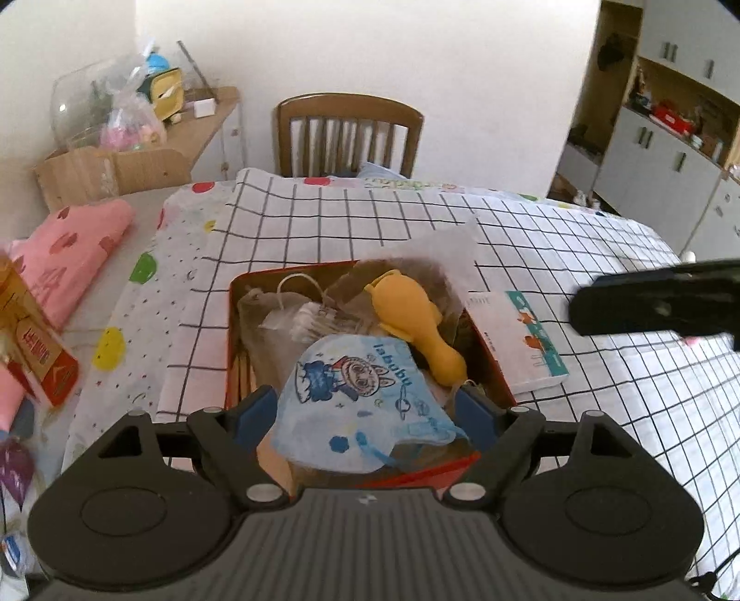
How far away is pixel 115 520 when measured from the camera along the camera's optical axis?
4.0 centimetres

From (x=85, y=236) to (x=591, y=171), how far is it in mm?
3129

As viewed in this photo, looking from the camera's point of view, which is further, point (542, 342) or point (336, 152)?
point (336, 152)

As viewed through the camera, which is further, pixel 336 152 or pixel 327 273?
pixel 336 152

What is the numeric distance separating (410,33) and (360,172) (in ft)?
1.696

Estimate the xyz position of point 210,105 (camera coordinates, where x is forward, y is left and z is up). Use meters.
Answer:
(0.718, 0.405, 0.526)

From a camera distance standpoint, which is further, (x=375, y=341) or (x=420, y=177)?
(x=420, y=177)

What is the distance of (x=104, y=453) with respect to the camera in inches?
2.50

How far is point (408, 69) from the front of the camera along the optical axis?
37.05 inches

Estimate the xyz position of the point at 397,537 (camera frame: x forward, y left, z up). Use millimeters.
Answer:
(46, -5, -36)

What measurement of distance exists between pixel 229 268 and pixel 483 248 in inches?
12.66

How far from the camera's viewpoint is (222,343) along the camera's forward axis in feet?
0.969

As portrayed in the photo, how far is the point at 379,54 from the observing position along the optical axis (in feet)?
2.922

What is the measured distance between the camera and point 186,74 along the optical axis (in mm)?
749

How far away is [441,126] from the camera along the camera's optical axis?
1.109 metres

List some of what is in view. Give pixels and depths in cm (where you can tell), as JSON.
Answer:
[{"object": "wooden chair", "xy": [349, 134], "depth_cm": 104.4}, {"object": "white black-grid cloth", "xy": [416, 217], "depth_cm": 47.7}, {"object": "folded pink cloth", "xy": [79, 250], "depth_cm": 33.8}, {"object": "white cord", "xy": [307, 277]}, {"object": "yellow rubber toy", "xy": [416, 319], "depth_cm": 26.2}, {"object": "small white booklet", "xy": [523, 342], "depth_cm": 30.4}]

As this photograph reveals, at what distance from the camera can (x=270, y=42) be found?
0.803m

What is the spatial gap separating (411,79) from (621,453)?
1210 mm
